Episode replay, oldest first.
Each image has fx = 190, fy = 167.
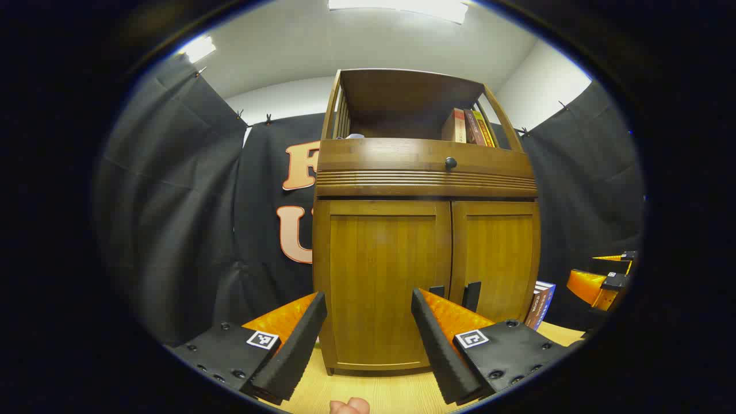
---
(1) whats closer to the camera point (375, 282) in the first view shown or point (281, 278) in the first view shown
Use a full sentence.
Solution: Point (375, 282) in the first view shown is the nearer one.
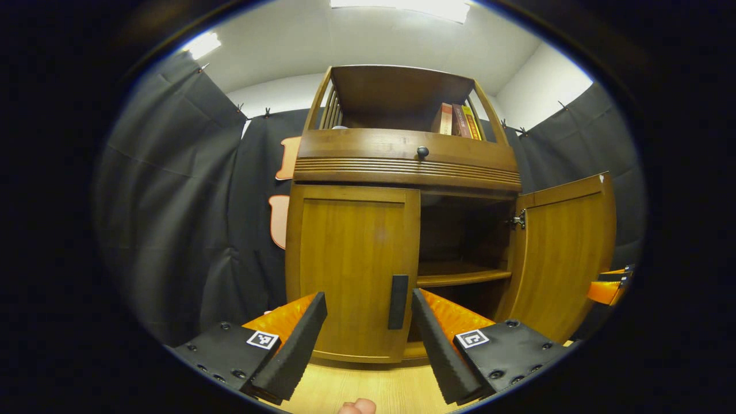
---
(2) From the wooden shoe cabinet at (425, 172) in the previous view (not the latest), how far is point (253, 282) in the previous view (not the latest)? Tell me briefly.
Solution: My estimate is 98.1 cm.
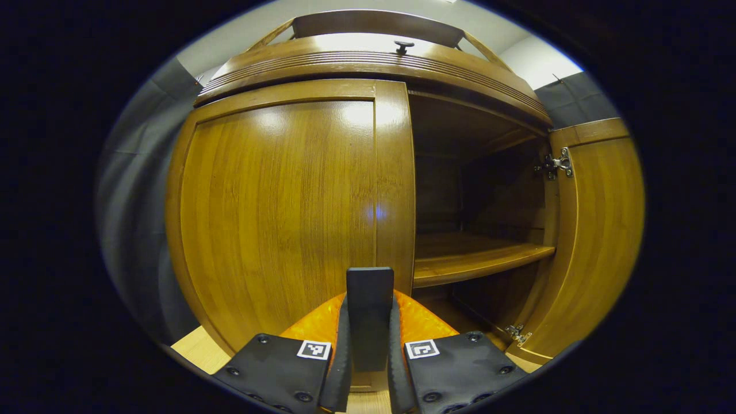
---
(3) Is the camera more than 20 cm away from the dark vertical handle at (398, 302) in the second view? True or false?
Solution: true
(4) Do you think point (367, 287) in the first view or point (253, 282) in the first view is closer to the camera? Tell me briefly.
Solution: Point (367, 287) in the first view, it seems.
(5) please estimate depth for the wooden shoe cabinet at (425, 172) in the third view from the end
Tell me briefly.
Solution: It's about 37.2 cm away.
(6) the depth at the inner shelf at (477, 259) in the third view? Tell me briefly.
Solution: About 19.1 cm from the camera.
